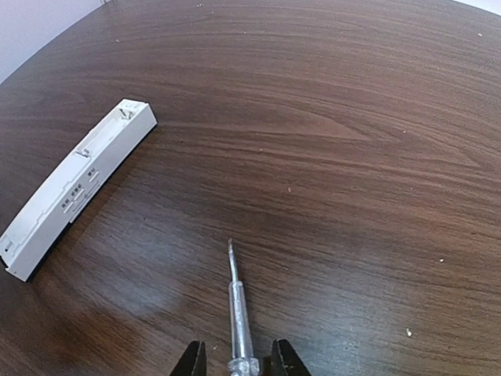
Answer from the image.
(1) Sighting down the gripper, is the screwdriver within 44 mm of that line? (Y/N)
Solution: Y
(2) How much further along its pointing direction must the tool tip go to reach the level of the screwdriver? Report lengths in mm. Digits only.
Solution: 8
